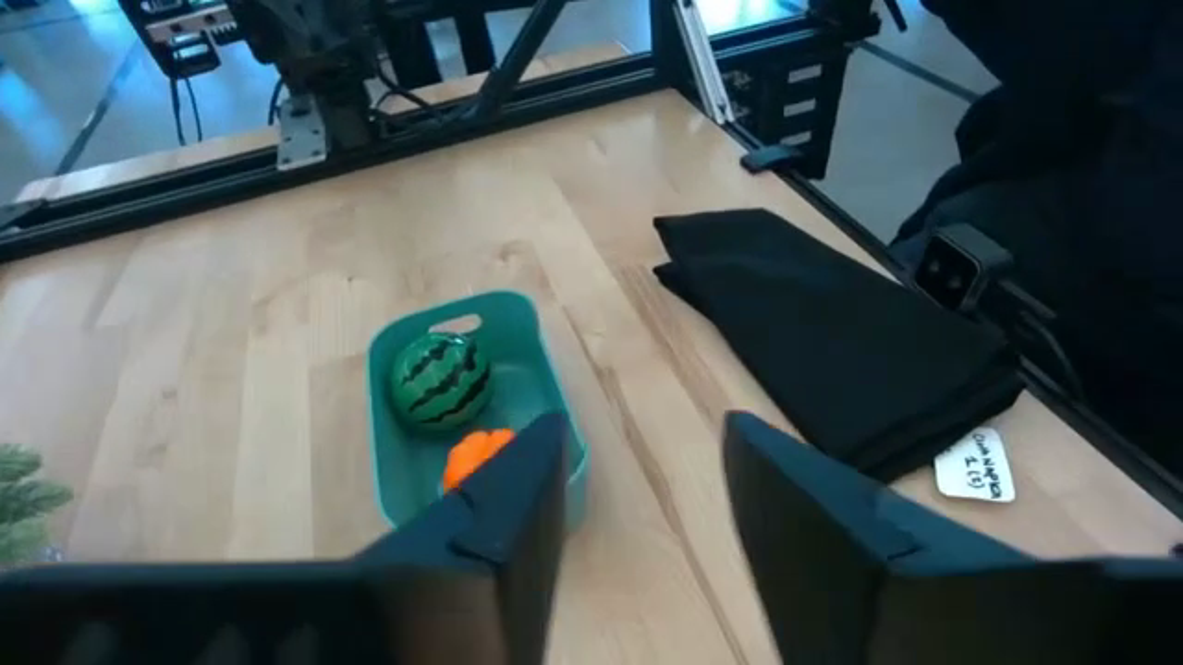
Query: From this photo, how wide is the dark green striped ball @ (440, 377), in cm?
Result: 5
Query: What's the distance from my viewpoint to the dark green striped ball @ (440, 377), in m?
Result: 0.33
